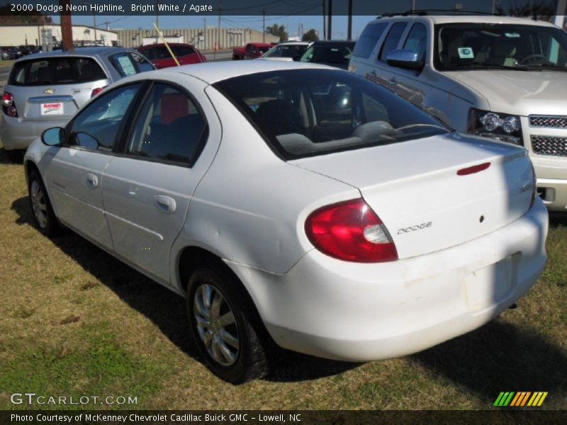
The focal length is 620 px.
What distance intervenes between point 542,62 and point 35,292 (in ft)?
17.3

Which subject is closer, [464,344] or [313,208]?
[313,208]

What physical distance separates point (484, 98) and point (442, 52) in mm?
1407

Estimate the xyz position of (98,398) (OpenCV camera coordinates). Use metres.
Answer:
(-0.95, 0.96, 3.19)

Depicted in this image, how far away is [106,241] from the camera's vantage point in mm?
4238

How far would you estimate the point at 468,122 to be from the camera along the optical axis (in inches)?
204

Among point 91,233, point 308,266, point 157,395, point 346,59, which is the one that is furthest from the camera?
point 346,59

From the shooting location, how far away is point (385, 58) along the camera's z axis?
7680 mm

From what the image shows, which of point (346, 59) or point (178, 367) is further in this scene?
point (346, 59)

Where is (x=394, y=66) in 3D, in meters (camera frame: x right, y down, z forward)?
(1.24, -1.63, 6.95)

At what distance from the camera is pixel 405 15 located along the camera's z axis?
7.75 meters

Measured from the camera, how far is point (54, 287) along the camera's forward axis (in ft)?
15.1

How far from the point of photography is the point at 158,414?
3055 millimetres

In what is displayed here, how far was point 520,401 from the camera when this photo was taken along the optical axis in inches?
119

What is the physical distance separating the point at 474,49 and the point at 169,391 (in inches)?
190

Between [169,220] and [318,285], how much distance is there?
3.60 ft

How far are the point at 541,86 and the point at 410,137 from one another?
2591mm

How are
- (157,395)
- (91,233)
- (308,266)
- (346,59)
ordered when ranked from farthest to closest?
1. (346,59)
2. (91,233)
3. (157,395)
4. (308,266)

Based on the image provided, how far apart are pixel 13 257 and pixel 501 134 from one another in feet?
13.6

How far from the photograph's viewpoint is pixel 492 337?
11.8 ft

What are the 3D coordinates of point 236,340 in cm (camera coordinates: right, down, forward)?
(-23, 63, 306)

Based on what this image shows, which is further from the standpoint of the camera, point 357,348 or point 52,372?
point 52,372

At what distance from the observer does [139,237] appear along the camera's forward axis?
3.69 meters
